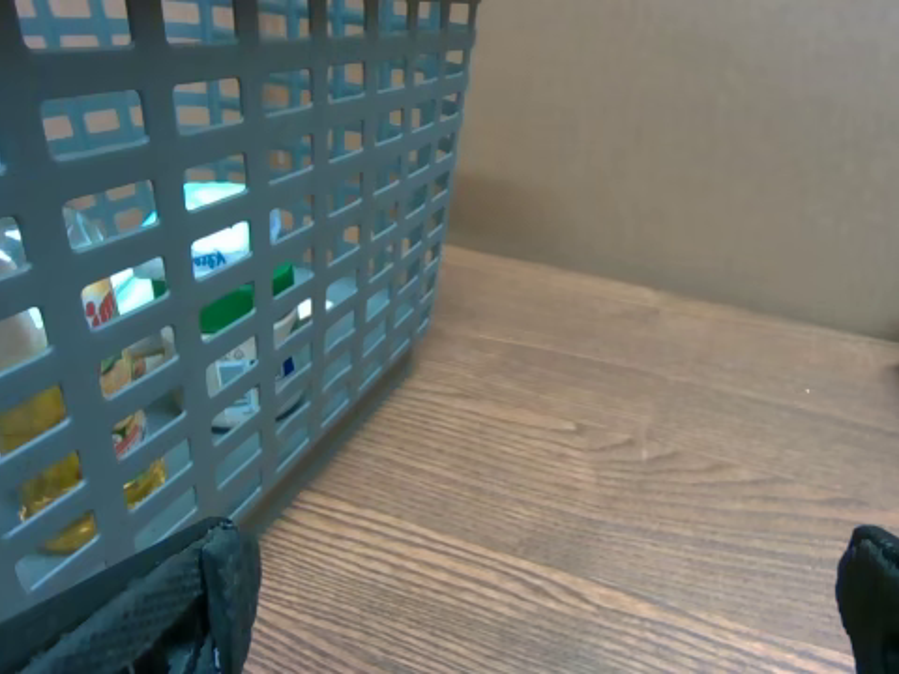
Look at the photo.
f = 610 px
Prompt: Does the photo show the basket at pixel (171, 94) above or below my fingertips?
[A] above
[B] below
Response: A

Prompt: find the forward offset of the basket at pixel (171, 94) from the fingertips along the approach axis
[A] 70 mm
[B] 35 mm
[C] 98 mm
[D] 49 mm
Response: C

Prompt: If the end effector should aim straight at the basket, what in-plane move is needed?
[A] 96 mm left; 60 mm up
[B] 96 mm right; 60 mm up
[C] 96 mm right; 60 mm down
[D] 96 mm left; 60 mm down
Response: A

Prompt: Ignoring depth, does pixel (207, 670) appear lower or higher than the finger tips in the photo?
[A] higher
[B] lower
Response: B

